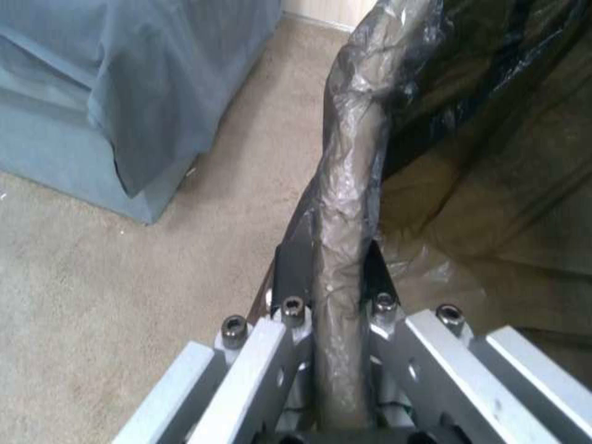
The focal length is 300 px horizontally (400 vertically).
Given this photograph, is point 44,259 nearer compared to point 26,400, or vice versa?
point 26,400

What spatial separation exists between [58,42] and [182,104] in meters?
0.141

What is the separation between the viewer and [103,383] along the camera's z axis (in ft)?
1.323

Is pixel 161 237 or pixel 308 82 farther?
pixel 308 82

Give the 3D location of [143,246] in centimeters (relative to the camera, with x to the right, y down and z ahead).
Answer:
(-26.5, 2.7, 52.4)

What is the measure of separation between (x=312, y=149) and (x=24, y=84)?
0.500 m

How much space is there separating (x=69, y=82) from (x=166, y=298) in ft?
0.842

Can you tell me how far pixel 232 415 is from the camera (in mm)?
69

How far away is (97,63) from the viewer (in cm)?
33.9

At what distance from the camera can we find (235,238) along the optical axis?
0.553 metres

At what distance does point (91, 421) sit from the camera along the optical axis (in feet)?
1.245

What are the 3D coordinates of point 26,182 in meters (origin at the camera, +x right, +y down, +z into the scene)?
(-0.511, -0.062, 0.566)

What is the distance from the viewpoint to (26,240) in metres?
0.502

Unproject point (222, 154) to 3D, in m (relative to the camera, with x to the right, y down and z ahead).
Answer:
(-0.159, -0.118, 0.664)

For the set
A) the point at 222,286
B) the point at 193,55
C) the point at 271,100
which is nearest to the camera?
the point at 193,55

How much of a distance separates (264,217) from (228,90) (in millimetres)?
188

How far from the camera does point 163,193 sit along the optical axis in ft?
1.837

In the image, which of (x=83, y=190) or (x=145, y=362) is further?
(x=83, y=190)

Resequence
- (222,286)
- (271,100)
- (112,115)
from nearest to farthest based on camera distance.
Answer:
(112,115)
(222,286)
(271,100)

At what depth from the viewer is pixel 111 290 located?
474mm

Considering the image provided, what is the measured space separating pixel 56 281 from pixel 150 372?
8.03 inches

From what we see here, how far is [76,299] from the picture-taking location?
0.459 meters

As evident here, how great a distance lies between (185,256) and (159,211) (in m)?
0.096
